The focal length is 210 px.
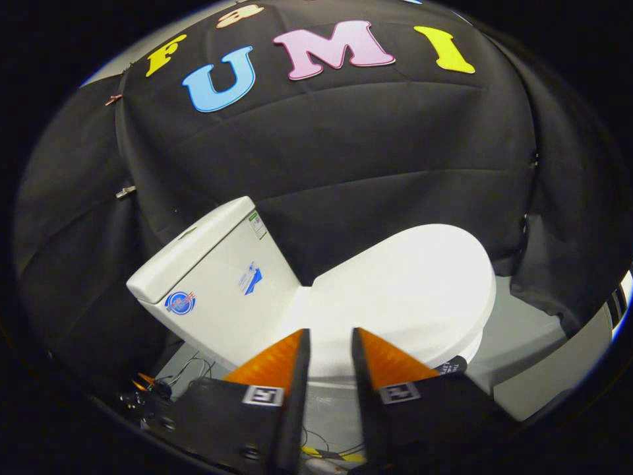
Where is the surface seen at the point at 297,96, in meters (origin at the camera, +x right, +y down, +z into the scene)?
(-0.070, -0.521, 0.535)

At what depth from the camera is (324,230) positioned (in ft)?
2.806

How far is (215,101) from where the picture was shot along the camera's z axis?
1.691 ft

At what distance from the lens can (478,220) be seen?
703 mm

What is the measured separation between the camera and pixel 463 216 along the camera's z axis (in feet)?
2.319

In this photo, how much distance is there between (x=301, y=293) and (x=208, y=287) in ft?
1.067

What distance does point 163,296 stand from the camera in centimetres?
26.4

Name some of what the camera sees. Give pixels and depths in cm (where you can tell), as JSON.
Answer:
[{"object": "grey floor", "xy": [522, 330]}, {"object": "white tank", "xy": [211, 278], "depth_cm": 37.3}, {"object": "white toilet lid", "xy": [409, 291]}]

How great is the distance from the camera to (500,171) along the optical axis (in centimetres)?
55.6

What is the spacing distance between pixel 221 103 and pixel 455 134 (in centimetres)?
80.6

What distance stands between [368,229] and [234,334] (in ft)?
2.106

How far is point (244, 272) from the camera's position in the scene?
1.510 feet

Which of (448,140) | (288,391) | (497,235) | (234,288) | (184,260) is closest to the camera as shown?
(288,391)

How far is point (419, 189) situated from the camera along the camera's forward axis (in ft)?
2.258

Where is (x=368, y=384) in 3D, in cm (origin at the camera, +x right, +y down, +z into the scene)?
(2.3, 8.0, 7.4)

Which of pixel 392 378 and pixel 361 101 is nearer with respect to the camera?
pixel 392 378

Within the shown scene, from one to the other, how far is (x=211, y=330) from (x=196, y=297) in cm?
8.2

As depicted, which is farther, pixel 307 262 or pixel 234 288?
pixel 307 262
